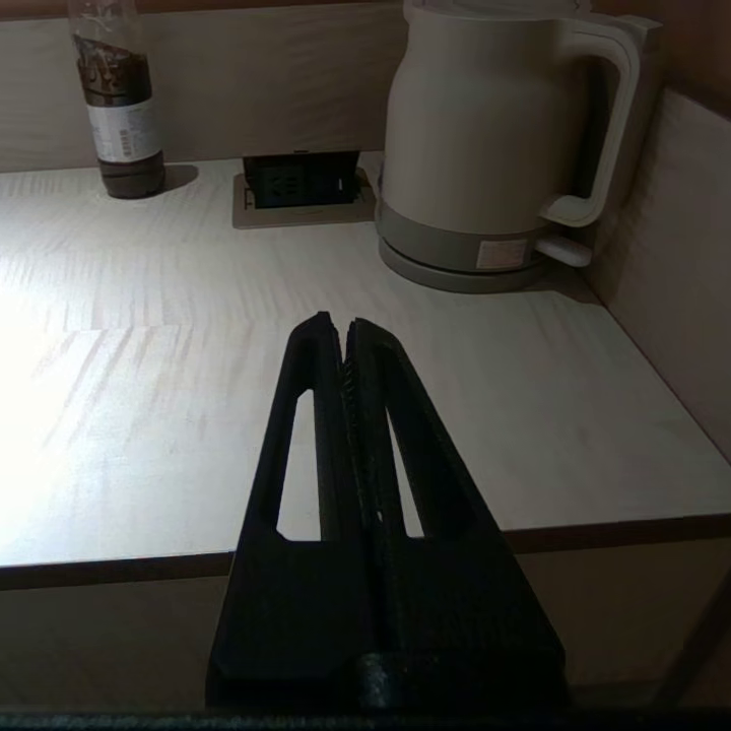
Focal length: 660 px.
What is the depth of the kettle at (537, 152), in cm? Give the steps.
Physical size ≈ 17.1 cm
Edge pixels: (386, 133), (633, 165)
Size in the image = √((633 − 386)² + (165 − 133)²) = 249 px
Depth = focal length × physical size ÷ size in the image = 660 × 17.1 ÷ 249 = 45.3 cm
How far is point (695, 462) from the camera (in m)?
0.364
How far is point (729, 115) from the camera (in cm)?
34.0
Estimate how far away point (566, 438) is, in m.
0.380
